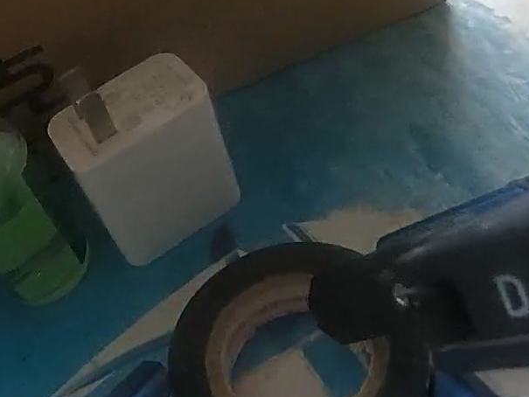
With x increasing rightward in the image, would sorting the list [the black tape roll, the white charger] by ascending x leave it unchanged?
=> No.
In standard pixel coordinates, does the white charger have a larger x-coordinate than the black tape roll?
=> No.
